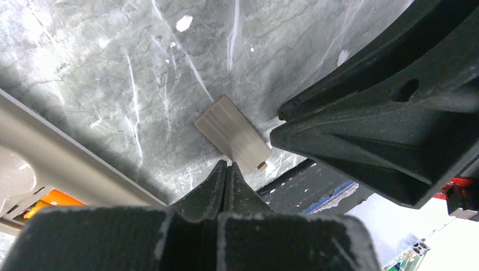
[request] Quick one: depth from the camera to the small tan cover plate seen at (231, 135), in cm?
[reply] 14.8
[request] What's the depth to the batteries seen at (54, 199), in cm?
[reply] 10.3
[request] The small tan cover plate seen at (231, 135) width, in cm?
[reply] 2.5
